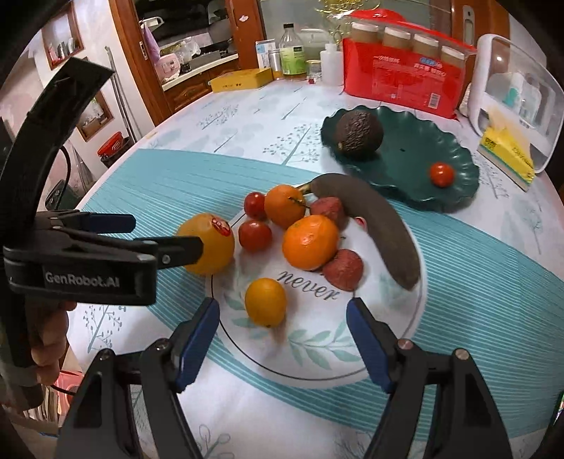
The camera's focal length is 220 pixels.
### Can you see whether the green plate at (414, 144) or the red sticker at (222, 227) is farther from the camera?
the green plate

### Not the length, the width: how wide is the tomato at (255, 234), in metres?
0.030 metres

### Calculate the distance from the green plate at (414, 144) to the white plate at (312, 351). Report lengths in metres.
0.317 metres

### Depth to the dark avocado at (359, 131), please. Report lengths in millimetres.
216 millimetres

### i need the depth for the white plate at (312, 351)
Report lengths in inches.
5.7 inches

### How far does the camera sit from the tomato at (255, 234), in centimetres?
18.5 centimetres

